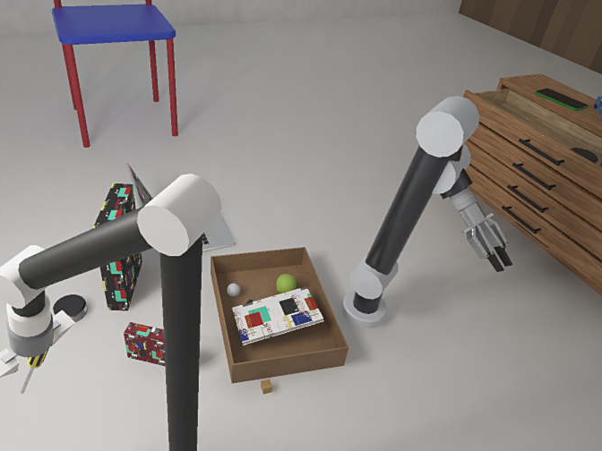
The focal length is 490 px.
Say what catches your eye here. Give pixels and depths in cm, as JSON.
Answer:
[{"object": "can", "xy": [72, 306], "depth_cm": 131.4}, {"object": "book", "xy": [276, 315], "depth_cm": 134.4}]

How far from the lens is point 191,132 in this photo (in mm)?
2232

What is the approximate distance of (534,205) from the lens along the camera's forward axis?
1.598 meters

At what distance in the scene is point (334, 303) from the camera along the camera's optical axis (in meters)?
1.483

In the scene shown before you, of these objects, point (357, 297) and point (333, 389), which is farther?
point (357, 297)

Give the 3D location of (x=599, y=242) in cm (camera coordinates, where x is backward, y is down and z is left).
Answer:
(-146.5, 4.8, -85.7)

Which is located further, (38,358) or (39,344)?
(38,358)

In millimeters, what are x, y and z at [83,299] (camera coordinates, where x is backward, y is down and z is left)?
(-1340, 206, 605)

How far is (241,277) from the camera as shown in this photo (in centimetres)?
152.1

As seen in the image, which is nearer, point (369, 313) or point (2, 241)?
point (369, 313)

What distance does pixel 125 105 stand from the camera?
2.389m

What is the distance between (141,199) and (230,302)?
16.74 inches

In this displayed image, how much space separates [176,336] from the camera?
559mm

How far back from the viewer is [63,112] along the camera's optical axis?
2.265 meters

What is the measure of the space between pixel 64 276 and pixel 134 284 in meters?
0.905

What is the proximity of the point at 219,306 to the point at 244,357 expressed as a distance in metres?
0.154

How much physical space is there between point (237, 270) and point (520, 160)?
0.975m

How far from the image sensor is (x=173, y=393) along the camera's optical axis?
0.633 meters
